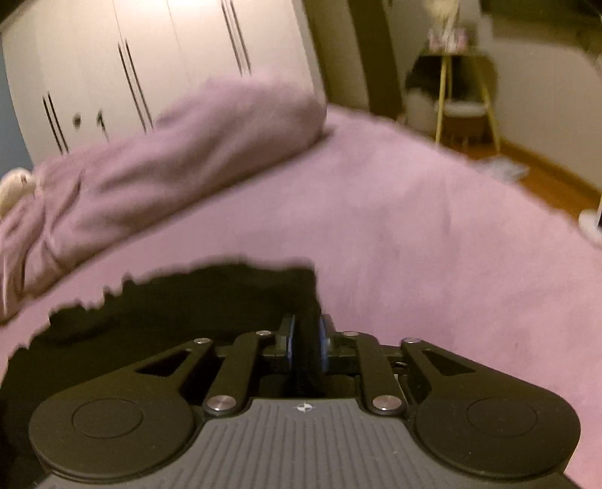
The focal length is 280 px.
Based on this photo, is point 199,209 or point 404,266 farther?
point 199,209

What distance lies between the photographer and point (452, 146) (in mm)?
1667

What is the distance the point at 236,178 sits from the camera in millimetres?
465

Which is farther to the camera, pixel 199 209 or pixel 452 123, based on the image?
pixel 452 123

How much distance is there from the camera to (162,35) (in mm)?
1327

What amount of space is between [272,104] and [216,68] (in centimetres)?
163.8

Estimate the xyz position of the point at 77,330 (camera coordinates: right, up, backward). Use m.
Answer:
(-0.259, -0.087, -0.232)

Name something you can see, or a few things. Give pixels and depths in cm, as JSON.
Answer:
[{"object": "black garment", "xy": [210, 300], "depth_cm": 22.4}]

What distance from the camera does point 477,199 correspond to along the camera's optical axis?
254mm

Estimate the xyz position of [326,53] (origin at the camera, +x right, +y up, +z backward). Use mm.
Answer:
(264, 2481, -2832)

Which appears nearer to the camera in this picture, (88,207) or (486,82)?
(88,207)

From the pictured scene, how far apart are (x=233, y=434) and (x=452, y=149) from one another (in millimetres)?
2028

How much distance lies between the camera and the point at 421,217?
25.6 cm

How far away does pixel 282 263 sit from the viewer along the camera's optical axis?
0.26 metres

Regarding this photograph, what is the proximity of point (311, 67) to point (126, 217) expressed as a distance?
183.4cm

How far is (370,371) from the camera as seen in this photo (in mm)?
69

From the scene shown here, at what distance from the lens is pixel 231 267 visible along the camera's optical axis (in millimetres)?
243

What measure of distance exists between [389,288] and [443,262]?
0.05 metres
